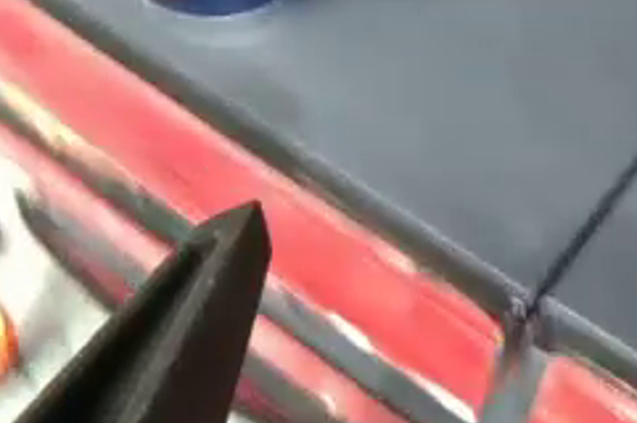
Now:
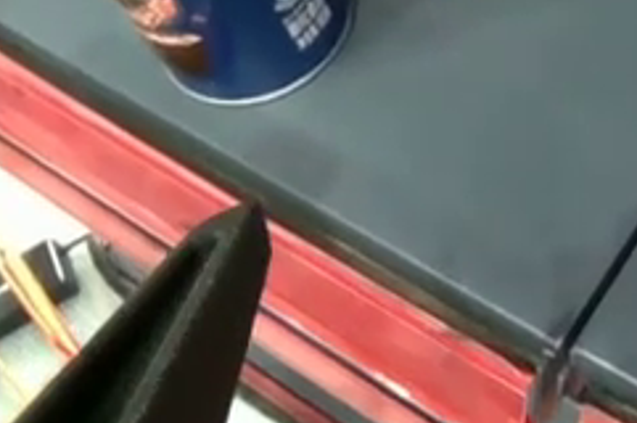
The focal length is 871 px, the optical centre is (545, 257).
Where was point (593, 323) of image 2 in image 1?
[565, 276]
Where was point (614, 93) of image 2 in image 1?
[600, 51]
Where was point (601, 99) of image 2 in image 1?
[586, 55]
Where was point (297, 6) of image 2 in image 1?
out of view
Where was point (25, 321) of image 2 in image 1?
out of view
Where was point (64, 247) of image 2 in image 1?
out of view
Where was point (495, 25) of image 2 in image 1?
out of view
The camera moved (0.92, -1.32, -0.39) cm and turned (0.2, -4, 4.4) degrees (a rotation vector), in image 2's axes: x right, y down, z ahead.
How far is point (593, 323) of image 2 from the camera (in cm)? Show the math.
In image 1: (565, 276)
Lens distortion: small
Corrected for the turn = (565, 276) rotated by (-0.2, 4, -4.4) degrees = (628, 275)
Parallax in y = 275 − 323 = -48 px
Pixels from centre = 275 − 257 = 18 px
Depth = (focal length × move down − pixels from centre × move ahead) ÷ parallax = (871 × (-1.32) − 18 × (-0.39)) ÷ (-48) = (-1149.72 − (-7.02)) ÷ (-48) = -1142.7 ÷ (-48) = 23.8 cm
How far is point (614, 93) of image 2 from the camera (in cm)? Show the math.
In image 1: (600, 51)
Lens distortion: small
Corrected for the turn = (600, 51) rotated by (-0.2, 4, -4.4) degrees = (645, 47)
Parallax in y = 47 − 93 = -46 px
Pixels from centre = 47 − 257 = -210 px
Depth = (focal length × move down − pixels from centre × move ahead) ÷ parallax = (871 × (-1.32) − (-210) × (-0.39)) ÷ (-46) = (-1149.72 − 81.9) ÷ (-46) = -1231.62 ÷ (-46) = 26.8 cm
